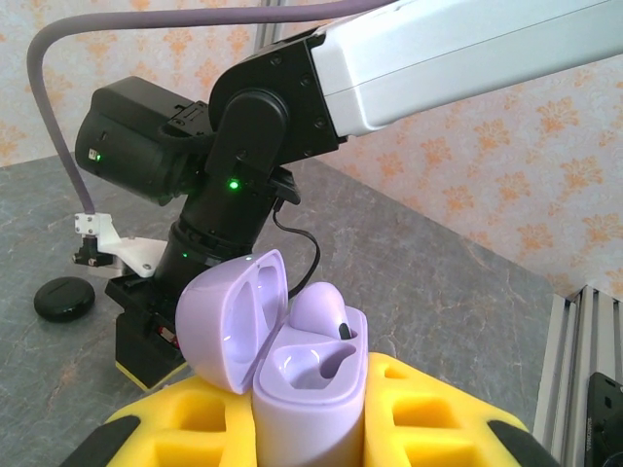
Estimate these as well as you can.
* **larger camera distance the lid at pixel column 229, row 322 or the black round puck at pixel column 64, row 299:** black round puck
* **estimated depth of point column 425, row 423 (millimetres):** 69
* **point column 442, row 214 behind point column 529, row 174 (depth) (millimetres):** 107
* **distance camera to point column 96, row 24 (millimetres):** 194
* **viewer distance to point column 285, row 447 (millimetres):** 62
